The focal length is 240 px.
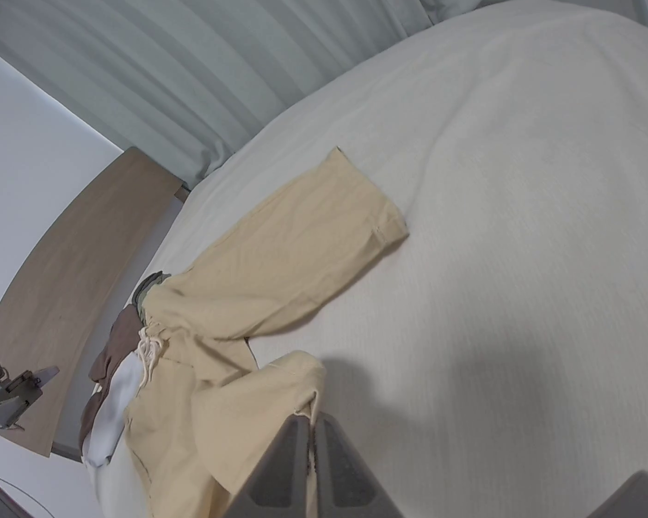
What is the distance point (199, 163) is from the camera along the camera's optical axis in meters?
1.200

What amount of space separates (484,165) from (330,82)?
3.252 feet

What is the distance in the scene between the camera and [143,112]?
94.7 centimetres

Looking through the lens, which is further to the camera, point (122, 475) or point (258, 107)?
point (258, 107)

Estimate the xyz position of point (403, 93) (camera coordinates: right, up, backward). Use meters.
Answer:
(0.137, 0.286, -0.363)

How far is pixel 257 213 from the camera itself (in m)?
0.377

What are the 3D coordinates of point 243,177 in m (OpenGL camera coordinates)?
(-0.224, 0.235, -0.647)

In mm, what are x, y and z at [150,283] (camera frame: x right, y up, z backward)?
(-446, -52, -525)

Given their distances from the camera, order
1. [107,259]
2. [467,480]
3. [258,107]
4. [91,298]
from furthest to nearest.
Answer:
1. [258,107]
2. [107,259]
3. [91,298]
4. [467,480]

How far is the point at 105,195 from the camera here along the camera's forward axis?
89.9 centimetres

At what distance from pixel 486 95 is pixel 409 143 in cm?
11.7

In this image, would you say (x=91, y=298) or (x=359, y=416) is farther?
(x=91, y=298)

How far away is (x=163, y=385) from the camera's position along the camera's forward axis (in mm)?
263

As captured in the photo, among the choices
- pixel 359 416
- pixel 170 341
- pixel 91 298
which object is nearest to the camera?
pixel 359 416

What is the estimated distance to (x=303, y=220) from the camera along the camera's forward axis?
26.7 centimetres

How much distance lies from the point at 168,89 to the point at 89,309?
1061mm

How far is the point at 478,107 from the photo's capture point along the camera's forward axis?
21.8 cm

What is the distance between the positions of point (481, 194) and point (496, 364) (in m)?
0.116

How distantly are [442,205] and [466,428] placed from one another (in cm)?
14.4

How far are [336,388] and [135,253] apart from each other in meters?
1.209

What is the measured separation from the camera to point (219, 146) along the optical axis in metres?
1.177

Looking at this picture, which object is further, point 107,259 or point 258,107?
point 258,107

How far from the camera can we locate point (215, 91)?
96.2cm
